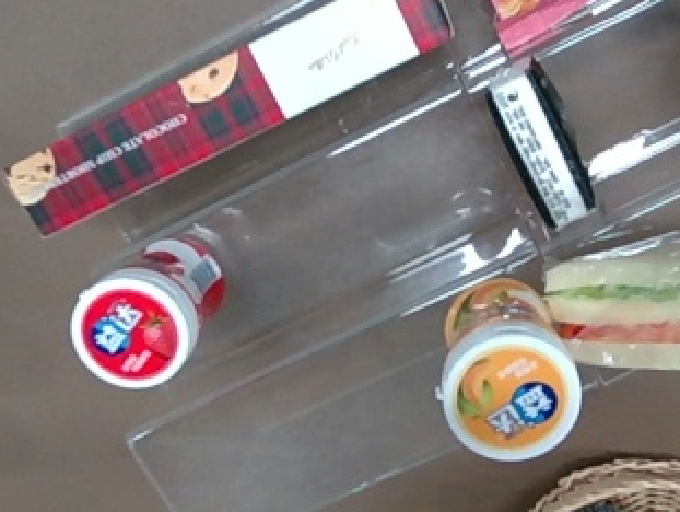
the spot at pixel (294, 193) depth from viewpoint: 0.542 meters.
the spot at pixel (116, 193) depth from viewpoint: 0.446 meters.
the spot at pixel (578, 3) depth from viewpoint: 0.448 meters.
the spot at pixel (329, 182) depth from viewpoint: 0.537 meters.
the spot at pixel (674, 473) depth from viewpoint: 0.534 meters.
